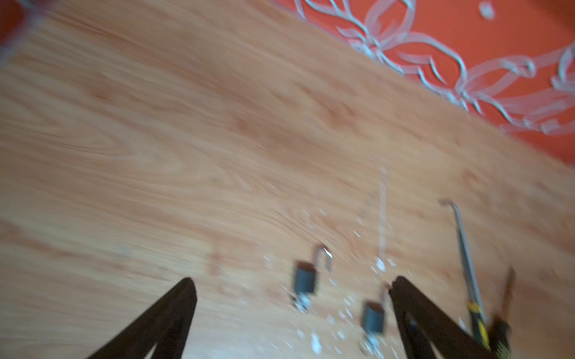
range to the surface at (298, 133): 13.1 inches
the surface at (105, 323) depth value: 8.5 inches
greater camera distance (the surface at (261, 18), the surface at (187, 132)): the surface at (261, 18)
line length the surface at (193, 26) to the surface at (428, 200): 19.4 inches
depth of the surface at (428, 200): 14.6 inches
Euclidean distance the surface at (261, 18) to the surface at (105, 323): 18.2 inches
